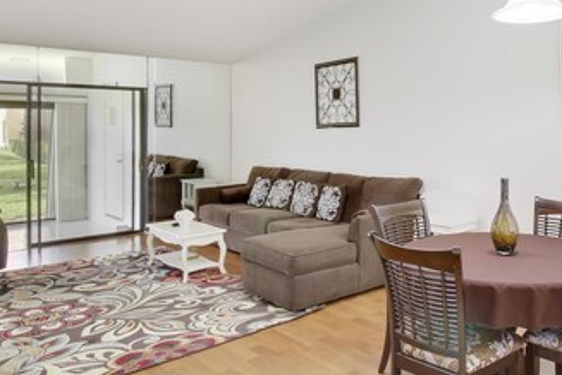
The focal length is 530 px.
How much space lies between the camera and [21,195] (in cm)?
659

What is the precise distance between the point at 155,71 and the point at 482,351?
18.5 feet

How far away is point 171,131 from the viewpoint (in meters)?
7.08

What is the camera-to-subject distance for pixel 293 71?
20.4 ft

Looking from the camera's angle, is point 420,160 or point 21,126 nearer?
point 420,160

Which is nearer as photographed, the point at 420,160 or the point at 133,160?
the point at 420,160

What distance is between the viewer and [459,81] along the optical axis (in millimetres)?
4251

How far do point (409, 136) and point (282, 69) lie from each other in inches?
86.0

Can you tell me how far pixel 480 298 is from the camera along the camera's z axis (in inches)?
79.5

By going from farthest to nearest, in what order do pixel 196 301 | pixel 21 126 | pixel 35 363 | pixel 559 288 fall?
pixel 21 126 → pixel 196 301 → pixel 35 363 → pixel 559 288

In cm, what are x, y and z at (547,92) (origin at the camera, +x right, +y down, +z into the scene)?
(198, -70, 360)

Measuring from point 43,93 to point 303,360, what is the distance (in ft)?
15.0

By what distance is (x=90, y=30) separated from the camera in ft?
18.2

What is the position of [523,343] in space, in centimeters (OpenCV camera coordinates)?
(105, 68, 221)

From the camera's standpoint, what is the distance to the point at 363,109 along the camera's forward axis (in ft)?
17.3

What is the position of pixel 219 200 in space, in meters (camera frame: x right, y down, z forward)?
(-0.68, 0.13, 6.51)

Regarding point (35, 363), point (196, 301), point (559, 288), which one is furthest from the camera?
point (196, 301)

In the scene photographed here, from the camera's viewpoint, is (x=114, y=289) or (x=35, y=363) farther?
(x=114, y=289)

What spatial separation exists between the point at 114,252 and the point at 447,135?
377cm

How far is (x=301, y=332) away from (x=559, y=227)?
5.91ft

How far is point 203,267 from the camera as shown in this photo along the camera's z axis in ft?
16.6

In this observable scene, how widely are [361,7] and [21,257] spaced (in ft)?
14.3

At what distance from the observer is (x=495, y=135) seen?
13.1ft
